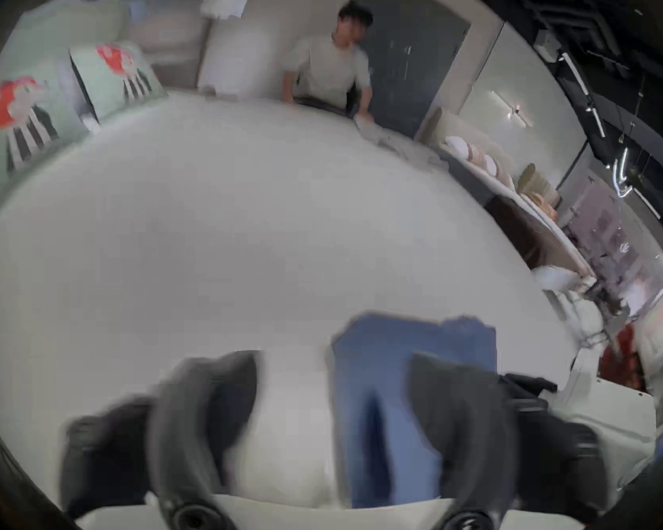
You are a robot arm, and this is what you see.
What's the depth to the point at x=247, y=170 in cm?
~35.9 cm
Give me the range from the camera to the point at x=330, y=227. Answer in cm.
~31.9 cm
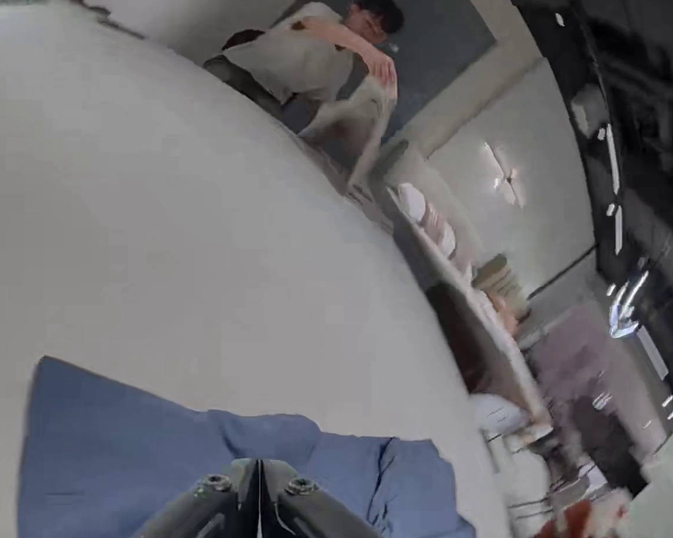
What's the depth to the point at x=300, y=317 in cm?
~37.3 cm
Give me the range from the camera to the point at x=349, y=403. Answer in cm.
~33.9 cm
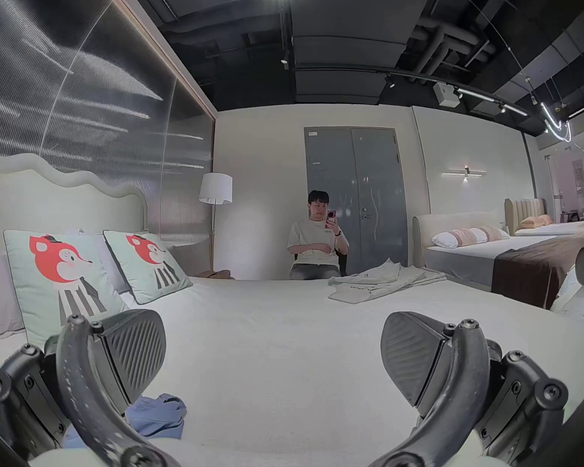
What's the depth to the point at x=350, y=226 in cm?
~284.2 cm
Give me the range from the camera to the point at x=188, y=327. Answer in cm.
~59.2 cm
